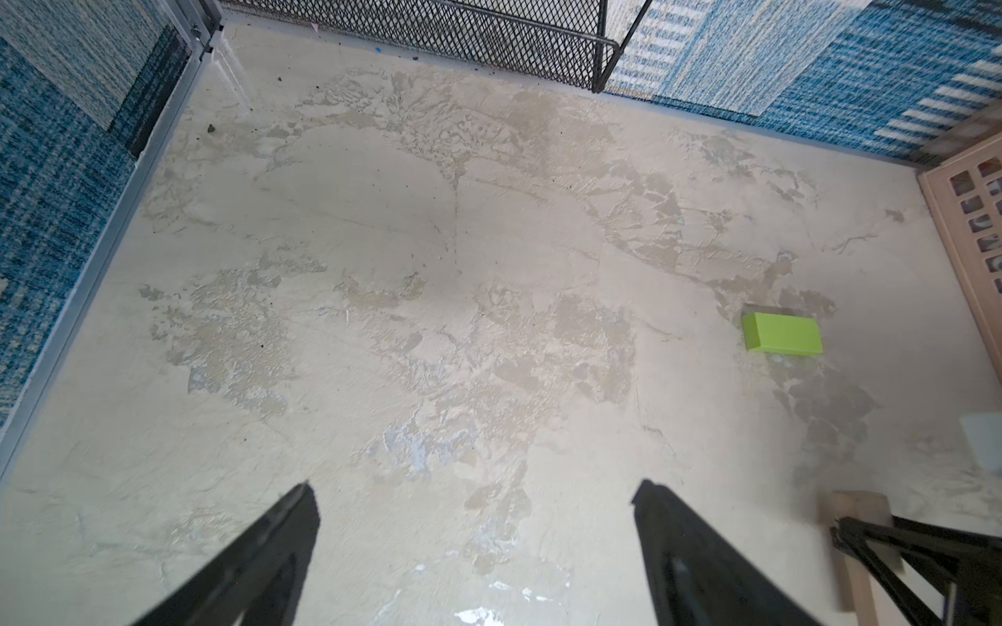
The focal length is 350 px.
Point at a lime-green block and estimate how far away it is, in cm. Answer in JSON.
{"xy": [783, 334], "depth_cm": 30.4}
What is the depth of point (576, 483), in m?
0.261
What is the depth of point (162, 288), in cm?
26.5
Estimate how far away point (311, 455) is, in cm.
24.4
